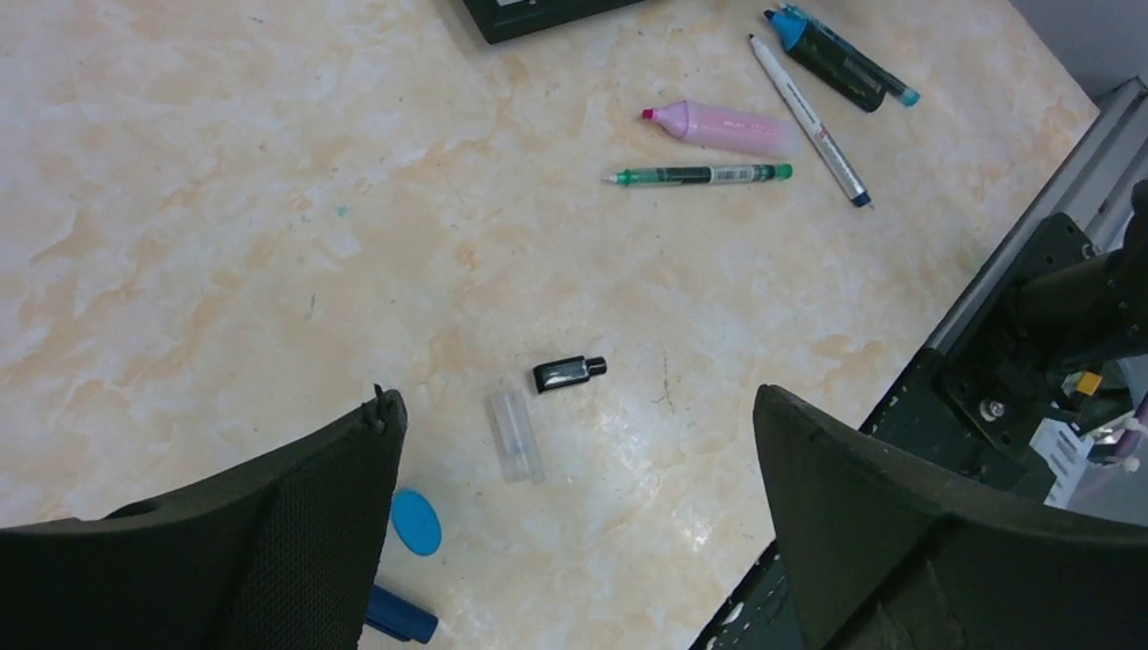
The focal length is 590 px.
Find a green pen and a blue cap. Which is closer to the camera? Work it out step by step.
Green pen: at (735, 172), depth: about 33.7 cm
Blue cap: at (412, 513), depth: about 21.9 cm
Compare the depths: 21.9 < 33.7
Closer to the camera: blue cap
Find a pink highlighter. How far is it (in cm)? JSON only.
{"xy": [703, 125], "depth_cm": 33.3}
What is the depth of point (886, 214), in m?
0.380
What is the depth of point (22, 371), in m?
0.216
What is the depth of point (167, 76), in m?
0.259
